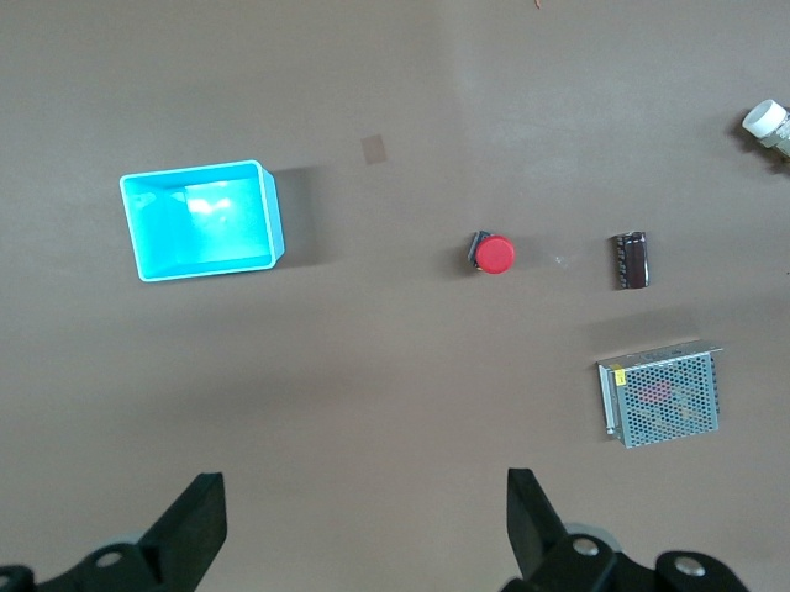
Checking: how far is the red button from my camera right now? [centimeters] Answer in a sentence.
=> It's about 48.0cm away.
narrower than 2cm, the red button? Write 1 for yes and 0 for no.
=> 0
How far away from the viewer does the bright cyan plastic bin sit? [centimeters] Tell me briefly.
=> 55.1cm from the camera.
